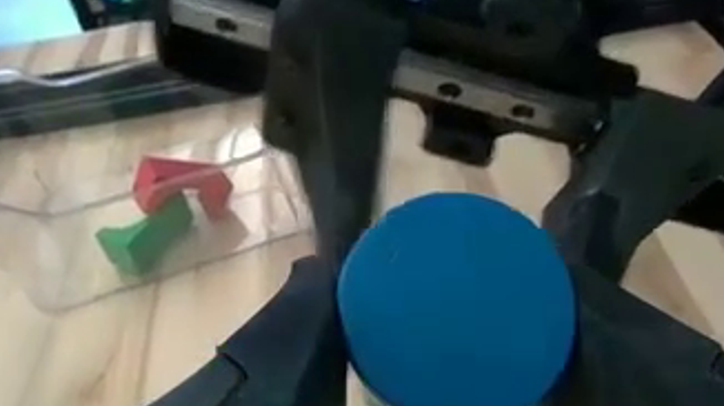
Question: The point at [625, 78] is how far from the point at [587, 373], in cm? Answer in JSON.
Answer: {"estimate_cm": 11.8}

Question: How far from the camera would you say the point at [494, 67] is, in cm? Answer in JSON.
Answer: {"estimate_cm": 18.7}

Question: Along the viewing direction, how far away is the point at [625, 78], in cm? Answer in JSON.
Answer: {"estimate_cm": 18.3}

Question: In this picture, how far from the camera is the point at [107, 147], in cm? Answer in JSON.
Answer: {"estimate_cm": 63.2}

Question: The point at [292, 376] or the point at [352, 120], which one's closer? Answer in JSON.
Answer: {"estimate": "point at [292, 376]"}

